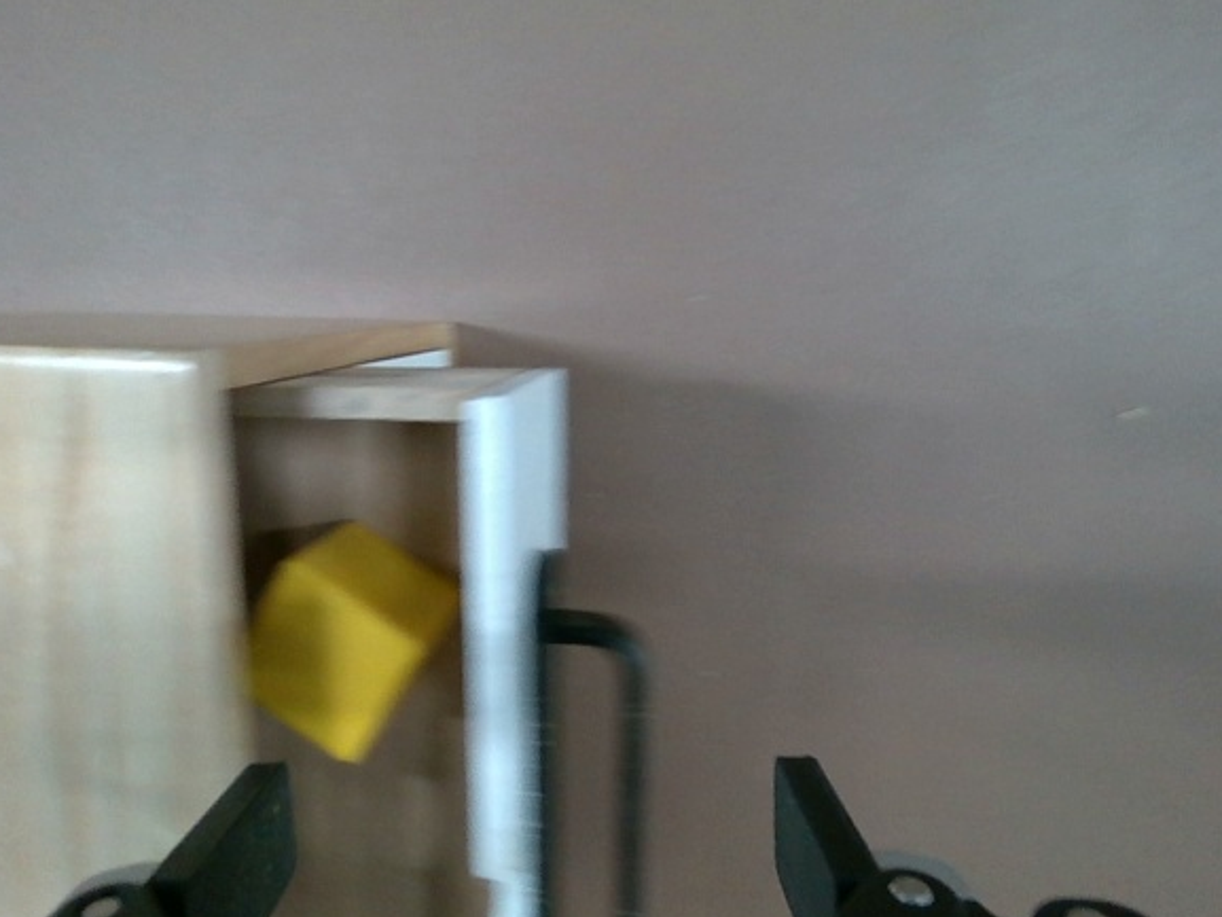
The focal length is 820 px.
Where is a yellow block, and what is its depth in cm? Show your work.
Position in the image: (354, 613)
Opposite edges: (281, 721), (398, 547)
Span in pixels = √((398 - 281)² + (721 - 547)²) = 210 px
True span ≈ 6.6 cm
Depth = focal length · true span / span in pixels = 820 · 6.6 / 210 = 25.8 cm
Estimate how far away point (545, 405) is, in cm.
28.1
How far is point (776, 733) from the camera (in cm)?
41.7
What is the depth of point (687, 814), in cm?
43.5
